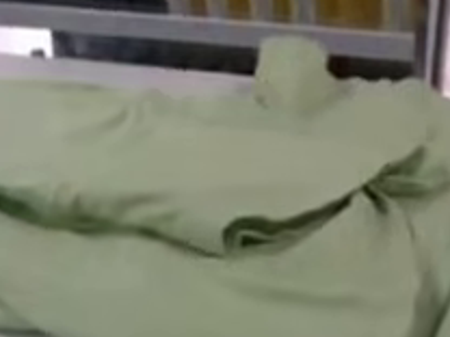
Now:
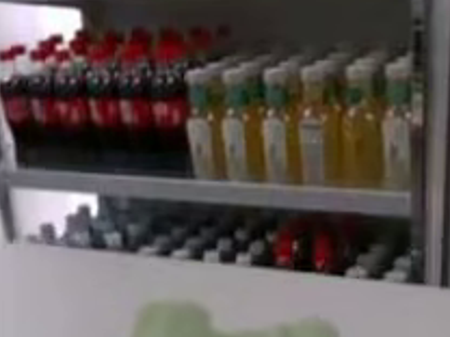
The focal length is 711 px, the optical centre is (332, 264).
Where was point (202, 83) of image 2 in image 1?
out of view
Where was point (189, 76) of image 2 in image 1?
out of view
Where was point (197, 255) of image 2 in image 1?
hidden
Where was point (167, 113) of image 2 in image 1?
out of view
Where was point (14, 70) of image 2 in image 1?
out of view
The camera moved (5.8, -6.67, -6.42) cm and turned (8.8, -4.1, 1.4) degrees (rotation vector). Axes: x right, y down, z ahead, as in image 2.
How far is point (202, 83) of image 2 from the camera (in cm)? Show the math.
In image 1: out of view, so can't triangulate
Depth ≈ 123.9 cm
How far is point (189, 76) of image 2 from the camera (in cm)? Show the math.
In image 1: out of view, so can't triangulate
Depth ≈ 124.1 cm
